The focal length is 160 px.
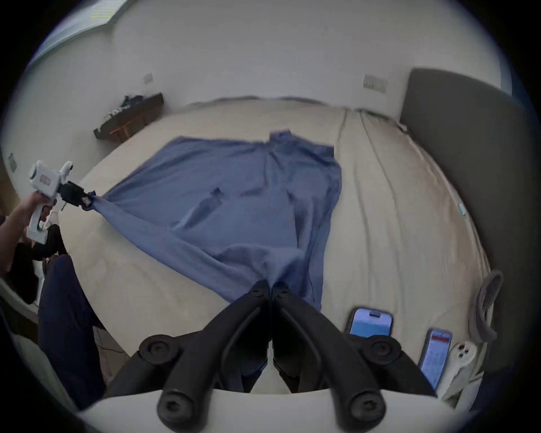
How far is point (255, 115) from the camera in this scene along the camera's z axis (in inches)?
28.06

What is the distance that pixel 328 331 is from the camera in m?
0.055

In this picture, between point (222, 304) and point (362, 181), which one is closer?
point (222, 304)

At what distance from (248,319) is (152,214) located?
0.360m

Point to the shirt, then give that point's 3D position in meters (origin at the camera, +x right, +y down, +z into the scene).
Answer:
(234, 199), at (-0.073, -0.036, 0.319)

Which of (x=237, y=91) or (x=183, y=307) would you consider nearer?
(x=183, y=307)

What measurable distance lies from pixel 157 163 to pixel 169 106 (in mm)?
1519

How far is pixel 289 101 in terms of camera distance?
3.178ft

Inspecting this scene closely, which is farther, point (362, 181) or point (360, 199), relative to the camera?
point (362, 181)

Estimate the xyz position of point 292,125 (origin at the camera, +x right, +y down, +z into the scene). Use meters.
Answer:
(0.093, -0.381, 0.596)

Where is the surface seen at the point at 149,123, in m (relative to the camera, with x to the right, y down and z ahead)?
(-1.419, -1.097, 1.311)

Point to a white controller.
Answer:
[459, 360]

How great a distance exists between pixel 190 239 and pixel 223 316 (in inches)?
8.46

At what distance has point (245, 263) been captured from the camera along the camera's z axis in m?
0.216

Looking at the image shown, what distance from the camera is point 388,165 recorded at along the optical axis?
0.408 metres

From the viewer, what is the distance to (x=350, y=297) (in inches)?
7.77

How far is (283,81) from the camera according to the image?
93.3cm

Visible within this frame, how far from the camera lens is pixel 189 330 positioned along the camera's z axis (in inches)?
6.74

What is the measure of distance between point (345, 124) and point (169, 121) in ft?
3.757
